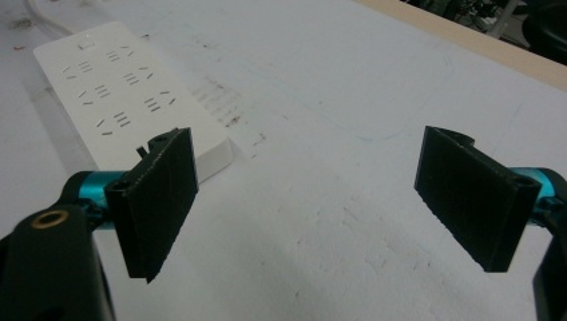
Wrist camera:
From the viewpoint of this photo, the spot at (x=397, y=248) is 195 millimeters away.
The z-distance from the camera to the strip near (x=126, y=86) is 245 millimeters.
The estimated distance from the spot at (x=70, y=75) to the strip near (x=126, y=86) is 56 millimeters.
